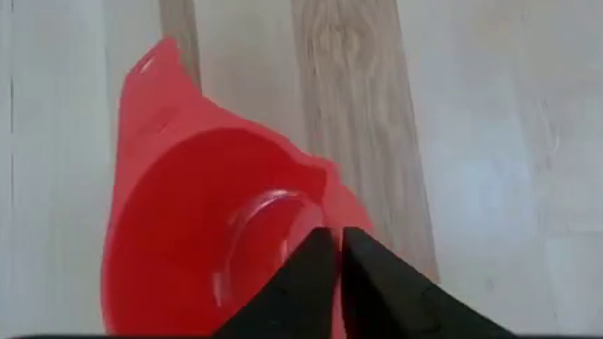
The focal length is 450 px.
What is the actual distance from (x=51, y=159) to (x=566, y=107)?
8.87 inches

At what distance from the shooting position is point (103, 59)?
0.204m

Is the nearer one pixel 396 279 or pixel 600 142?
pixel 396 279

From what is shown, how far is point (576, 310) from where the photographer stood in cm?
17.5

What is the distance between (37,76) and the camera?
20.5 centimetres

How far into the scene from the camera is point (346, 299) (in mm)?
92

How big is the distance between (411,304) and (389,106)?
13.4 centimetres

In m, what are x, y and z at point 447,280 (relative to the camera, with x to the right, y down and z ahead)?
(0.059, 0.045, 0.180)

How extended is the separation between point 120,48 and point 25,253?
0.101 meters

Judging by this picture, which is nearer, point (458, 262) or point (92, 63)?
point (458, 262)

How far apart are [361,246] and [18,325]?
0.175 m

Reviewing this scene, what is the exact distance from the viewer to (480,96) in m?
0.189

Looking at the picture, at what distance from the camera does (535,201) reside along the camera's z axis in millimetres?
182

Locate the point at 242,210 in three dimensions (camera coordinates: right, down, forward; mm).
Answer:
(-22, 15, 163)

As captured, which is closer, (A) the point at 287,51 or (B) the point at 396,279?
(B) the point at 396,279

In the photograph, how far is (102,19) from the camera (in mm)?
206

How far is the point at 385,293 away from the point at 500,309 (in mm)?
130

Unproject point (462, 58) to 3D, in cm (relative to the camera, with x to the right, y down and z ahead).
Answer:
(6.9, -4.8, 19.2)

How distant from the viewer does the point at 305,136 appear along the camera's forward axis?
0.192 meters

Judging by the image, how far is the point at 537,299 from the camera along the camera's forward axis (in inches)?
6.94

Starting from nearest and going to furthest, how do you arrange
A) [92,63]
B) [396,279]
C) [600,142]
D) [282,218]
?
[396,279], [282,218], [600,142], [92,63]

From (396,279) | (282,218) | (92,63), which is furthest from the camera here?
(92,63)

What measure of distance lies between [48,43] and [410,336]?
214 mm
